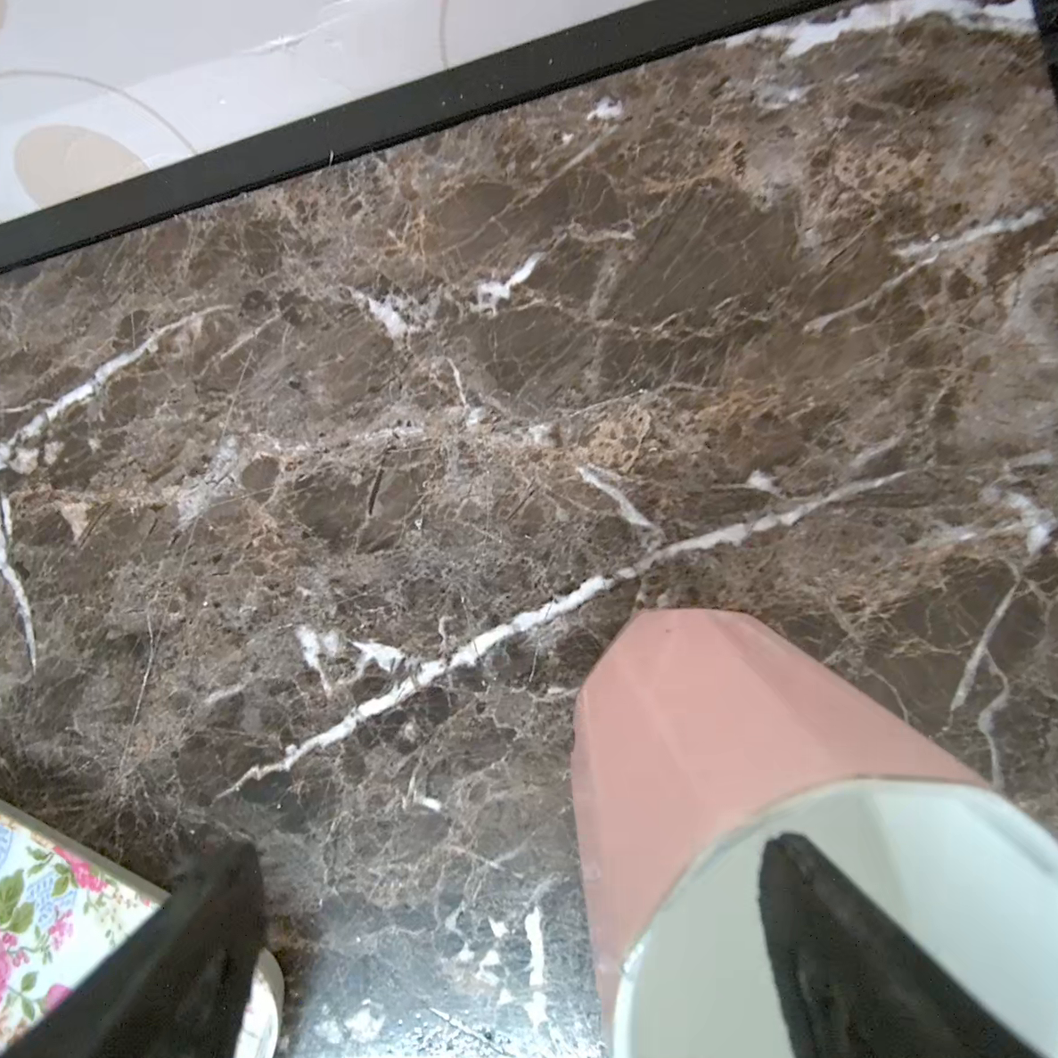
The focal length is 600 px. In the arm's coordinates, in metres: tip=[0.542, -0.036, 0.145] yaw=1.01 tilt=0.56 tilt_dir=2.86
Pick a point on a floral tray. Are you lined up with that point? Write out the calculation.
Floral tray: at (31, 897)
Going straight down, the gripper lands at: (567, 700)
Offset right in the image ≈ -0.221 m
Offset up in the image ≈ -0.079 m
Image right, in the arm's axes = (cos(yaw), sin(yaw)) = (cos(1.01), sin(1.01)) = (0.532, 0.847)
Image up, in the arm's axes = (-sin(yaw), cos(yaw)) = (-0.847, 0.532)
Move = offset right · image right + offset up · image up = -0.221 · (0.532, 0.847) + (-0.079) · (-0.847, 0.532) = (-0.051, -0.229) m
New position = tip + move = (0.542, -0.036) + (-0.051, -0.229) = (0.491, -0.265) m
Length of the move = √((-0.051)² + (-0.229)²) = 0.235 m
Lined up (within 0.02 m)? 0.235 ≥ 0.02, so no
